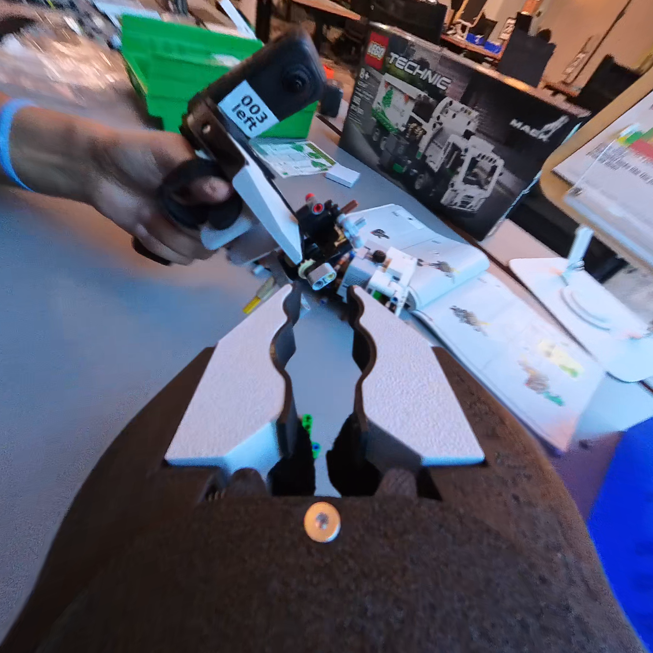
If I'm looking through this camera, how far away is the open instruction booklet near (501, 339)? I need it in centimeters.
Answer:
From the viewpoint of this photo, the open instruction booklet near (501, 339) is 35.3 centimeters away.
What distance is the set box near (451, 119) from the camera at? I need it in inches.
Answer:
The range from the camera to the set box near (451, 119) is 17.6 inches.
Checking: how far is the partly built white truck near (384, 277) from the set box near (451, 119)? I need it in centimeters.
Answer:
A string stretched from the partly built white truck near (384, 277) to the set box near (451, 119) would measure 35.3 centimeters.
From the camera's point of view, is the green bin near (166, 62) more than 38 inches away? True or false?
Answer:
False
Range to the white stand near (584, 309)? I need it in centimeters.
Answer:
From where the picture was taken, the white stand near (584, 309) is about 42.7 centimeters away.
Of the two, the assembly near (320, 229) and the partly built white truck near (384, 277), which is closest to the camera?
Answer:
From the camera's viewpoint, the closer of the assembly near (320, 229) and the partly built white truck near (384, 277) is the assembly.
